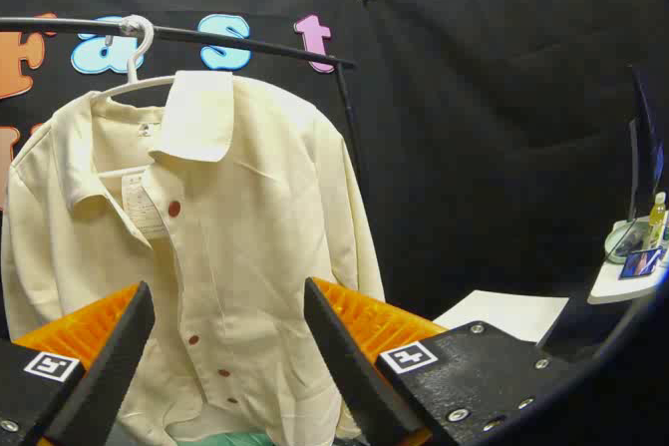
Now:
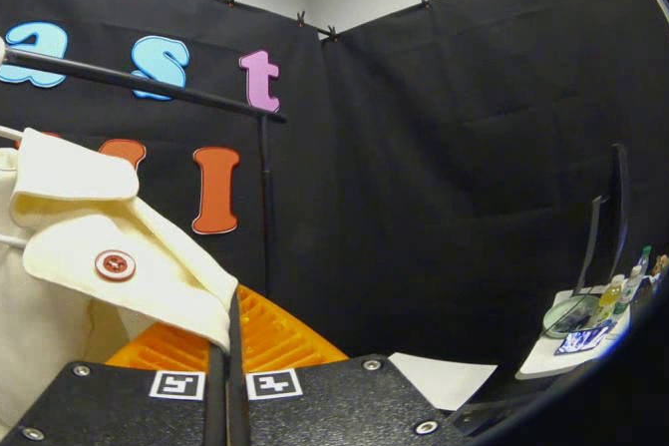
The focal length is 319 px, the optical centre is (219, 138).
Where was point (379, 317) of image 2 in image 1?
[458, 250]
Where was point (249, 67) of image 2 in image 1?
[304, 31]
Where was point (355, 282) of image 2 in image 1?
[431, 221]
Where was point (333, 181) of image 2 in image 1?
[398, 128]
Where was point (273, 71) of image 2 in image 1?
[325, 32]
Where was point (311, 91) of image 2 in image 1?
[363, 46]
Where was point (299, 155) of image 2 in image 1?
[364, 106]
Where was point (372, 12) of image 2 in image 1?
out of view
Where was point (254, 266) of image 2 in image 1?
hidden
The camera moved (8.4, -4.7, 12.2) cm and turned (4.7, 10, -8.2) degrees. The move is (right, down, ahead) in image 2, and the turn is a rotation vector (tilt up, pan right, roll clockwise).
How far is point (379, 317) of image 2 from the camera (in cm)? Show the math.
Match in image 1: (458, 250)
Lens distortion: too large to triangulate
Estimated depth ≈ 92.7 cm
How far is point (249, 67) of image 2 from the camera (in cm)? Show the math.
Match in image 1: (304, 31)
Lens distortion: too large to triangulate
Estimated depth ≈ 124.4 cm
